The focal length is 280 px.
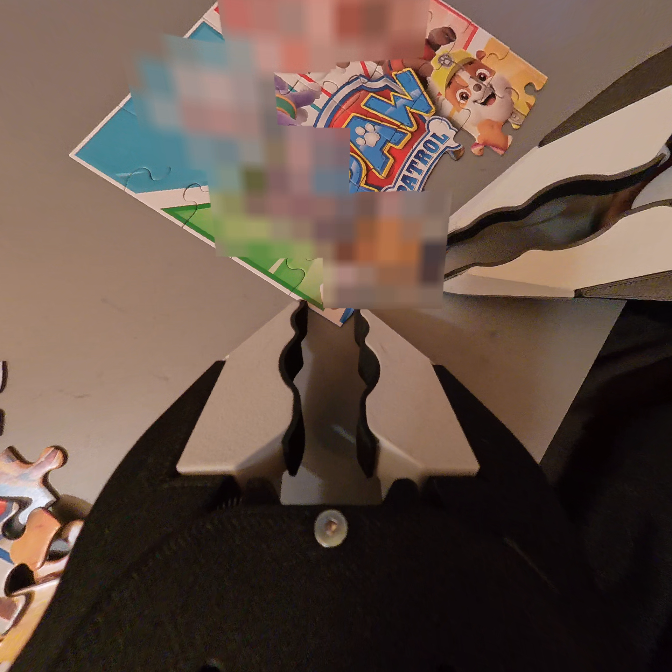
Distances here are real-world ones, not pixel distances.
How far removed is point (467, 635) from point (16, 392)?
18.8 centimetres

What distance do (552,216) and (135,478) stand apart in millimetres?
247

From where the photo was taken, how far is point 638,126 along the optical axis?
107 millimetres

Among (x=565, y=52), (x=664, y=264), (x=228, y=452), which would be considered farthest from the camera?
(x=565, y=52)

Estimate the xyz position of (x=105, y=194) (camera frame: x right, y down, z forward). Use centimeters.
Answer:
(-12.0, -7.4, 14.7)

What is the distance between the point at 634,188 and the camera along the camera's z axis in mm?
140

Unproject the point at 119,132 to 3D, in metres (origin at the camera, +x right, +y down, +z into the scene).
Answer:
(-0.117, -0.110, 0.152)

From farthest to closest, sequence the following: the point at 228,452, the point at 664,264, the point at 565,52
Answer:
the point at 565,52 → the point at 664,264 → the point at 228,452

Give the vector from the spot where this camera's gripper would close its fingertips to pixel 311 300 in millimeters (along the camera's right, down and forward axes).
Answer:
(-14, -5, 2)

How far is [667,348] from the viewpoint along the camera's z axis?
24.3 centimetres

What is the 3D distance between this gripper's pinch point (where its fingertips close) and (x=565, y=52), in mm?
260

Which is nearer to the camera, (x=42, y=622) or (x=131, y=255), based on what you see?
(x=42, y=622)

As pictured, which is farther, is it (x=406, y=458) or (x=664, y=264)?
(x=664, y=264)

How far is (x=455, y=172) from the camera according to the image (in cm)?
17.9

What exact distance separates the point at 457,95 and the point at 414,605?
0.839ft

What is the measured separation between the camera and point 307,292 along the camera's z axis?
15.5cm

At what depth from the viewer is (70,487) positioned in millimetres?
127

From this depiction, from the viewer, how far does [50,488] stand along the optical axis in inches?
4.96

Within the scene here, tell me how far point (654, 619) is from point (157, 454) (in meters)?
0.25

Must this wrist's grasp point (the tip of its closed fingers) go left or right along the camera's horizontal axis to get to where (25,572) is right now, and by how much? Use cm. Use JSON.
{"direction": "left", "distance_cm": 12.9}

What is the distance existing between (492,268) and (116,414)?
7.55 inches

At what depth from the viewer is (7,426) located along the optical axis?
0.13 meters

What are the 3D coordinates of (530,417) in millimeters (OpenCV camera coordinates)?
(112, 47, 163)

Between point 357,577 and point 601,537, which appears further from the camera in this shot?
point 601,537

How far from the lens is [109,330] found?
13.8cm

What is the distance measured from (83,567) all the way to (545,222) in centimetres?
25.1

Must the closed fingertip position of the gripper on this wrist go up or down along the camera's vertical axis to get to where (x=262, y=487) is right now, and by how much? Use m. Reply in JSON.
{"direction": "down", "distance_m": 0.046}
